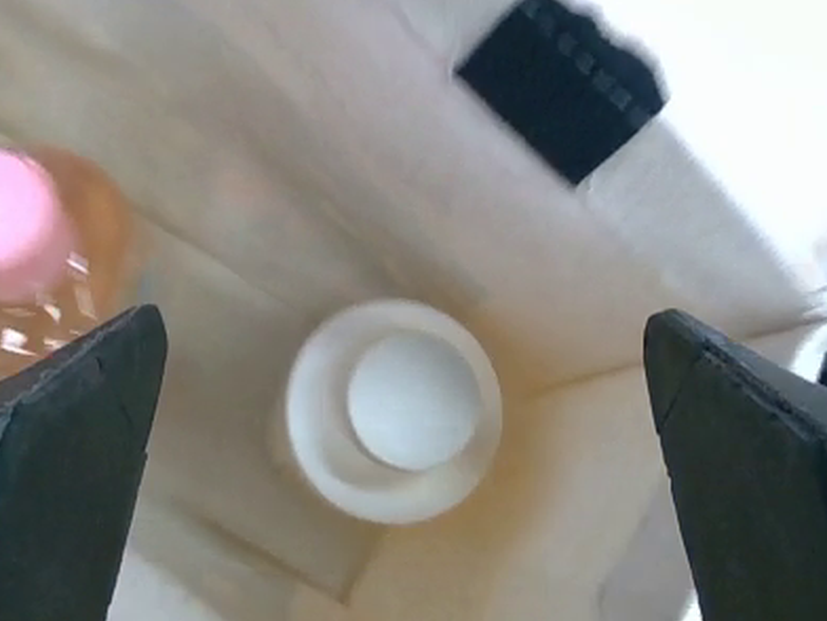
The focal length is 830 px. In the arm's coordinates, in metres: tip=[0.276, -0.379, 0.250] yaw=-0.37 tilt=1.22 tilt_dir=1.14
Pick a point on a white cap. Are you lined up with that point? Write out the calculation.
White cap: at (387, 425)
Where the gripper would land if it went straight down: (356, 399)
Offset right in the image ≈ 0.009 m
Offset up in the image ≈ -0.007 m
Image right, in the arm's axes = (cos(yaw), sin(yaw)) = (cos(-0.37), sin(-0.37)) = (0.932, -0.362)
Image up, in the arm's axes = (-sin(yaw), cos(yaw)) = (0.362, 0.932)
Move = offset right × image right + offset up × image up = 0.009 × (0.932, -0.362) + (-0.007) × (0.362, 0.932) = (0.006, -0.010) m
New position = tip + move = (0.276, -0.379) + (0.006, -0.010) = (0.282, -0.389) m
Length of the move = √(0.006² + (-0.010)²) = 0.012 m
Lined up (within 0.02 m)? 0.012 < 0.02, so yes
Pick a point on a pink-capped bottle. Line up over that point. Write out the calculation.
Pink-capped bottle: at (22, 239)
Where the gripper would land if it went straight down: (356, 399)
Offset right in the image ≈ -0.080 m
Offset up in the image ≈ 0.026 m
Image right, in the arm's axes = (cos(yaw), sin(yaw)) = (cos(-0.37), sin(-0.37)) = (0.932, -0.362)
Image up, in the arm's axes = (-sin(yaw), cos(yaw)) = (0.362, 0.932)
Move = offset right × image right + offset up × image up = -0.080 × (0.932, -0.362) + 0.026 × (0.362, 0.932) = (-0.065, 0.053) m
New position = tip + move = (0.276, -0.379) + (-0.065, 0.053) = (0.211, -0.326) m
Length of the move = √((-0.065)² + 0.053²) = 0.084 m
Lined up already (within 0.02 m)? 0.084 ≥ 0.02, so no
